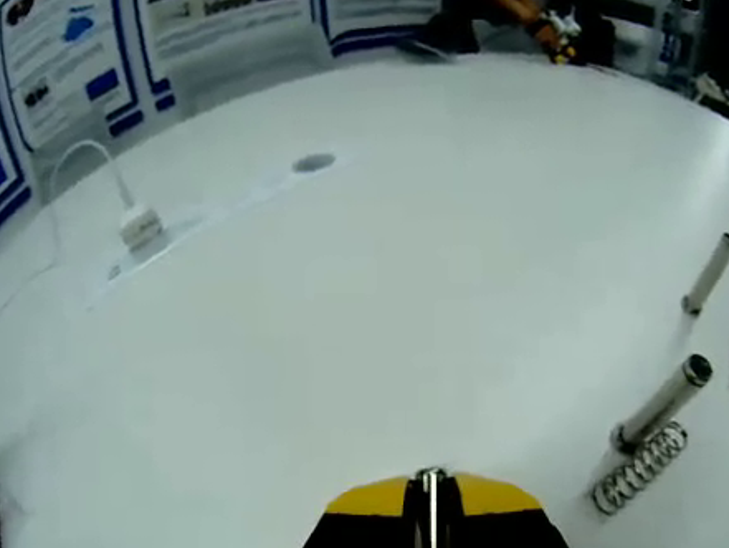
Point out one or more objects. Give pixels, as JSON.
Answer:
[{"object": "pin", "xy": [427, 519]}]

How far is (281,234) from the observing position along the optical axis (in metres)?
0.248

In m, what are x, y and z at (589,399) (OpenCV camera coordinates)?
(0.099, 0.055, 0.125)

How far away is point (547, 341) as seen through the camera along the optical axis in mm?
152

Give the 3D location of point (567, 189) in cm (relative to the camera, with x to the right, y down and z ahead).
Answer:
(16.9, -7.7, 25.7)

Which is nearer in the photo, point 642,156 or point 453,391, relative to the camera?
point 453,391

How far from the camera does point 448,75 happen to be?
661 mm

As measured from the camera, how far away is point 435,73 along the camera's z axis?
677 millimetres

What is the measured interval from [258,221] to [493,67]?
828mm

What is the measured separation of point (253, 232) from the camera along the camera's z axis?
25.5cm

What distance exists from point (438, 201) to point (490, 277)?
0.287ft

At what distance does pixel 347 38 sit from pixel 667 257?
2.220 meters

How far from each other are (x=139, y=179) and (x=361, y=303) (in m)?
0.449

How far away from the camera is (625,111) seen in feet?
1.599

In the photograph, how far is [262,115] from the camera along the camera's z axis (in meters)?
0.542

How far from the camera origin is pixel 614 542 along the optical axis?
7.7 cm

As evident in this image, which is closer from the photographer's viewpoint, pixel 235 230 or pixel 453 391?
pixel 453 391

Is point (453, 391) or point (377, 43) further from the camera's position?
point (377, 43)
